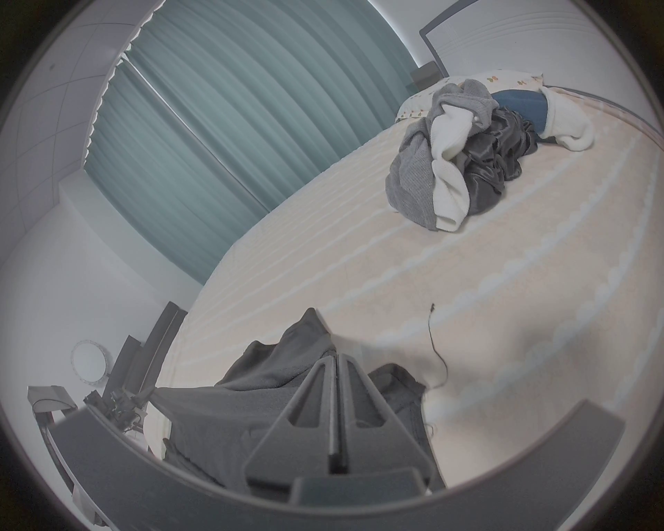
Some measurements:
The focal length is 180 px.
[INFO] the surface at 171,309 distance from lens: 171 centimeters
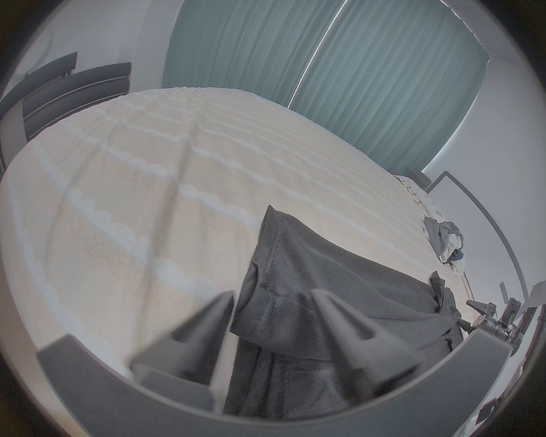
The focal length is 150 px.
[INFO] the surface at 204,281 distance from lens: 9 centimeters
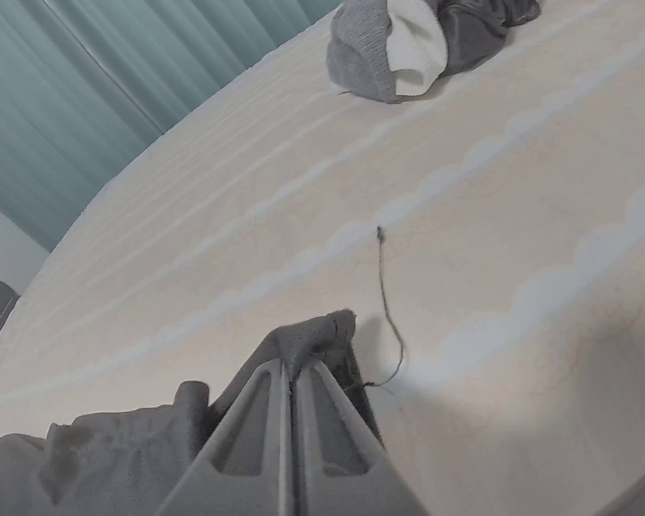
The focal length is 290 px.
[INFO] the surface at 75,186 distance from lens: 154 centimeters
